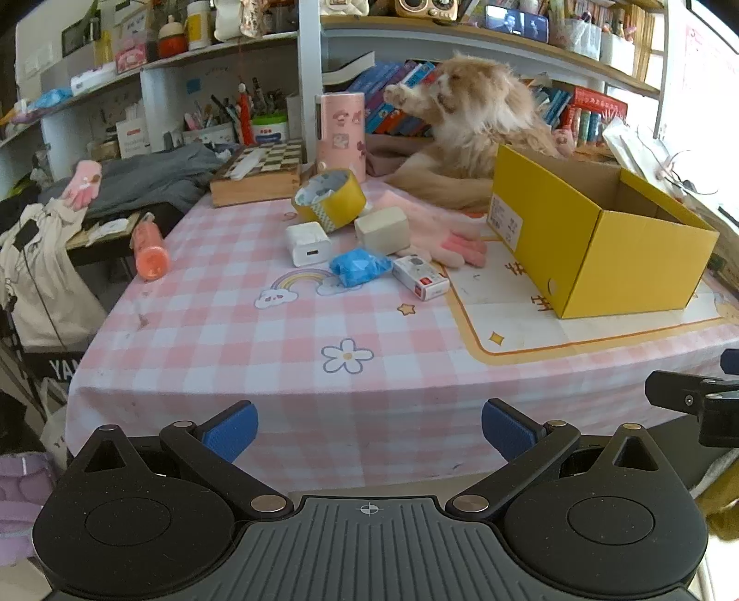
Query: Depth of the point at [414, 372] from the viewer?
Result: 9.9 inches
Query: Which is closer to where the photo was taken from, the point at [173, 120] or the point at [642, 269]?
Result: the point at [642, 269]
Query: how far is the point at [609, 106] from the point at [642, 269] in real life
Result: 31.7 inches
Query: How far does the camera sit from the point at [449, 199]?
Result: 18.9 inches
